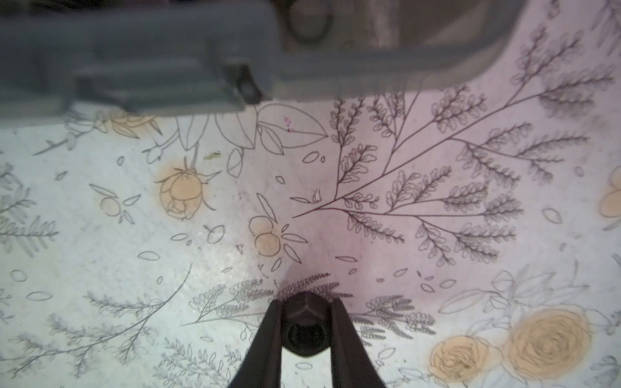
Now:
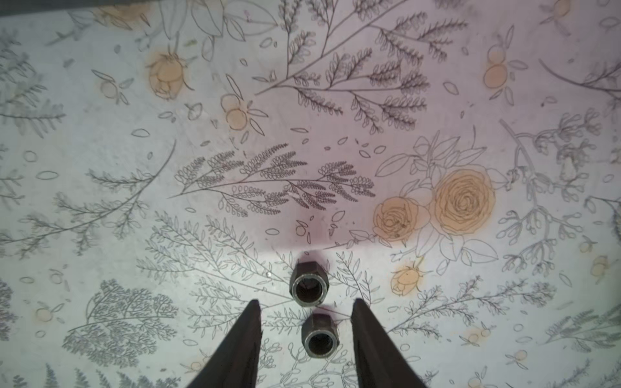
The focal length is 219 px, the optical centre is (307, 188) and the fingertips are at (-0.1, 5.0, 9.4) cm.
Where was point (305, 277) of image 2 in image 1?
out of view
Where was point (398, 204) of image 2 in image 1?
[464, 343]
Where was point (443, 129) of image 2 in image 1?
[535, 263]
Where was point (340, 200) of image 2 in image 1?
[390, 336]
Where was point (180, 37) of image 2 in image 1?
[199, 148]
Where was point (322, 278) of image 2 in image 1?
out of view
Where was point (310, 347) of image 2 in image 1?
out of view
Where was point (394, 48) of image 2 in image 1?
[482, 166]
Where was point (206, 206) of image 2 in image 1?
[226, 336]
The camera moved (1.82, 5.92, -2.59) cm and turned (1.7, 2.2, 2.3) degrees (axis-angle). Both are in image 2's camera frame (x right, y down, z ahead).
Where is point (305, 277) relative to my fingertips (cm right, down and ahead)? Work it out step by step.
Same point in image 1: out of view, so can't triangulate
Depth ≈ 12.2 cm
Right of the camera ≈ -0.1 cm
Down from the camera ≈ 4.6 cm
Offset = (right, down, depth) - fingertips = (-0.1, 4.6, 12.2) - (-0.1, 5.0, 9.4) = (0.0, -0.4, 2.8) cm
Would the fingertips close on that exact spot? no
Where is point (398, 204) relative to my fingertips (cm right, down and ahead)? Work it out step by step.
Same point in image 1: (464, 343)
Lens distortion: small
Without the rotation = (464, 343) rotated by (-1.7, -2.2, -2.3) degrees = (461, 342)
Disparity in y = 342 - 204 = 138 px
Pixels from centre = 342 - 188 = 154 px
Depth = (focal length · move down - pixels from centre · move ahead) / disparity = (219 · 5.92 - 154 · (-2.59)) / 138 = (1296.48 - (-398.86)) / 138 = 1695.34 / 138 = 12.3 cm
Right of the camera = (x - centre x) · depth / focal length = (398 - 307) · 12.3 / 219 = 5.1 cm
Down from the camera = (y - centre y) · depth / focal length = (204 - 188) · 12.3 / 219 = 0.9 cm
Offset = (right, down, depth) - fingertips = (5.1, 0.9, 12.3) - (-0.1, 5.0, 9.4) = (5.2, -4.1, 2.9) cm
Would the fingertips close on that exact spot? no
